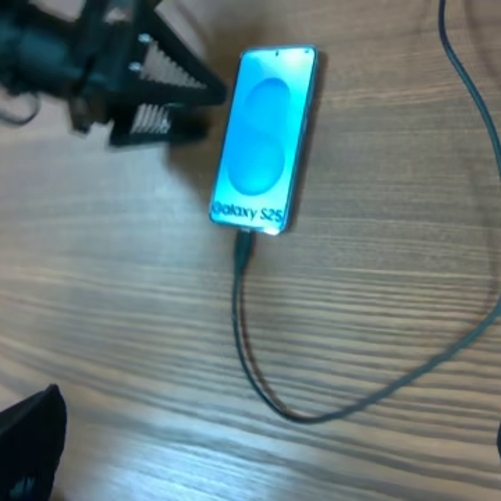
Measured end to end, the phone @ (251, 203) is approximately 5.8 in.
